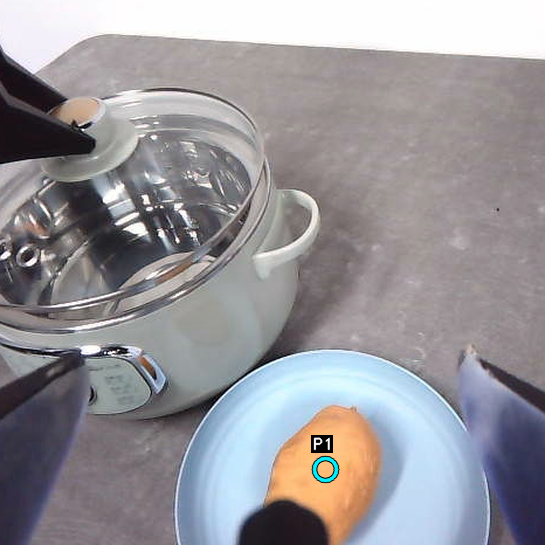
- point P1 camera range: 31 centimetres
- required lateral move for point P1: right
